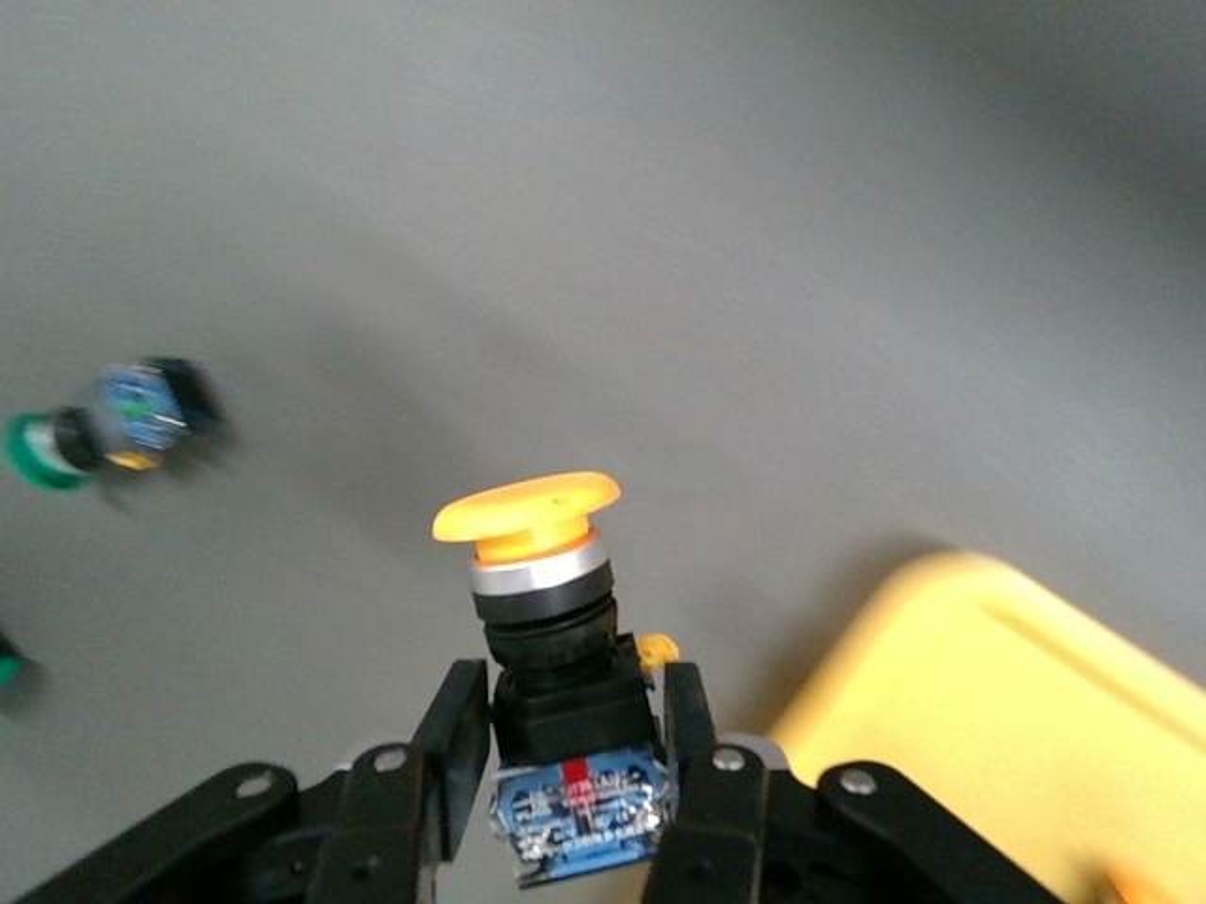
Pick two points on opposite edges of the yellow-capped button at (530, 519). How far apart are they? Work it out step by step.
Actual size ≈ 3.7 cm
Opposite edges: (438, 540), (612, 501)
Apparent size = √((612 − 438)² + (540 − 501)²) = 178 px
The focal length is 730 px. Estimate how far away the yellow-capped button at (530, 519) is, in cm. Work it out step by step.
Depth = focal length × actual size / apparent size = 730 × 3.7 / 178 = 15.2 cm
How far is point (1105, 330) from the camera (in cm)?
29.7
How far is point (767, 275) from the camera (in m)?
0.31
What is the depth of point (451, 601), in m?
0.34
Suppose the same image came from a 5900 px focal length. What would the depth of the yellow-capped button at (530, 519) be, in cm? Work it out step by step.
Depth = focal length × actual size / apparent size = 5900 × 3.7 / 178 = 122.6 cm
